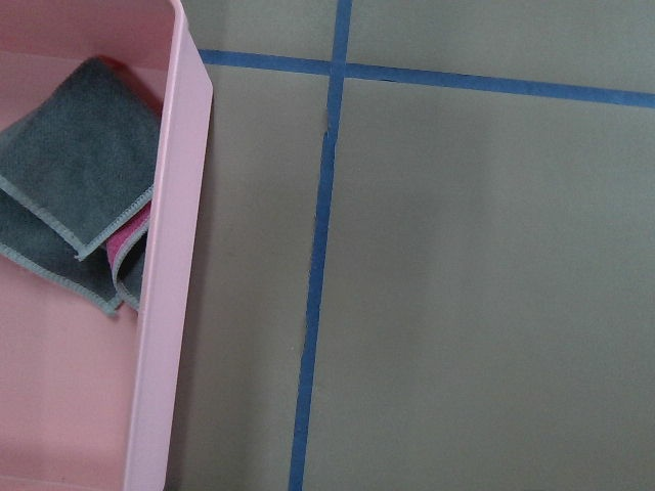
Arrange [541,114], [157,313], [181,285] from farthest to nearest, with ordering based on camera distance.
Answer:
[541,114] > [181,285] > [157,313]

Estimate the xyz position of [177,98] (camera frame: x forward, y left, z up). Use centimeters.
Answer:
(24.6, 7.9, 7.6)

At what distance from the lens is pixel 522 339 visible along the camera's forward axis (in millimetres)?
341

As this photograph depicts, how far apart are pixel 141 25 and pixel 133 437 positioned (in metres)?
0.23

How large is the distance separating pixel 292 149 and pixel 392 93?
0.08m

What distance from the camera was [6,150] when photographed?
0.30 m

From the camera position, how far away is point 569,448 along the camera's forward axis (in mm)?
342

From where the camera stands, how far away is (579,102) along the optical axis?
339mm

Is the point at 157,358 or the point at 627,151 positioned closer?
the point at 157,358

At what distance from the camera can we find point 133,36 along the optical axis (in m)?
0.29

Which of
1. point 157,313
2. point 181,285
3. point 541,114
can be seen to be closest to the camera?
point 157,313

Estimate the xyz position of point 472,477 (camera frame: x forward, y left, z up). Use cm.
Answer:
(34.2, -10.4, -16.9)

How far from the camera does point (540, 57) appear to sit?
33.9 cm

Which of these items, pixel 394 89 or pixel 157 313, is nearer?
pixel 157 313

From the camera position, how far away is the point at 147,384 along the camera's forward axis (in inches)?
10.29

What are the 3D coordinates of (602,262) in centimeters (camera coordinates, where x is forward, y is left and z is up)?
(34.0, -19.7, -1.3)

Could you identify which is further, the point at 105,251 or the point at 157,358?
the point at 105,251

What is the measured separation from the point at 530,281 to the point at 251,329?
0.670ft

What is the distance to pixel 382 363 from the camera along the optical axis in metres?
0.34

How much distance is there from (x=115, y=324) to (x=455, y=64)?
1.009 feet

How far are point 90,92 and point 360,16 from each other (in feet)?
0.63

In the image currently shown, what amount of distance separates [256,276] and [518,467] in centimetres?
23.5

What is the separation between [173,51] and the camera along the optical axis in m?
0.24
